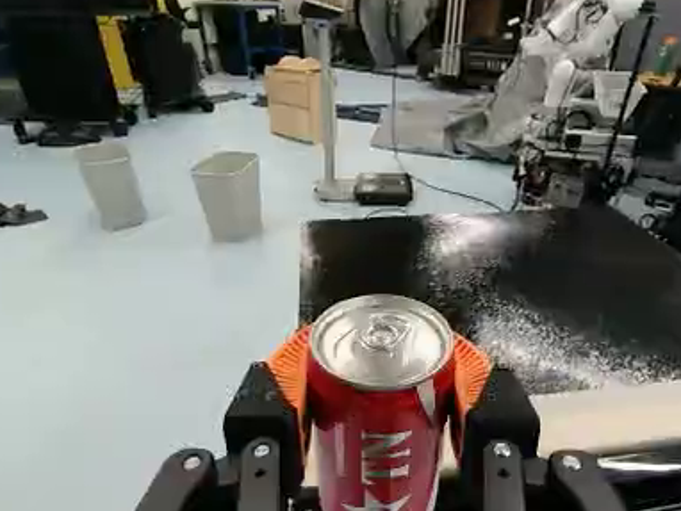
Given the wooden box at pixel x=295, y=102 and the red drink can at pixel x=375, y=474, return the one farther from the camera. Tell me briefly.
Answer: The wooden box.
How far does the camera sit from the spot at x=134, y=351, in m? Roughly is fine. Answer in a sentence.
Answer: It's roughly 1.5 metres from the lens.
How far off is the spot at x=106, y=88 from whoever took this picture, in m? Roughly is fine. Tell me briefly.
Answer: 3.9 metres.
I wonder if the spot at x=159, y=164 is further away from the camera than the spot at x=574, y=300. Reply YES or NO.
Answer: YES
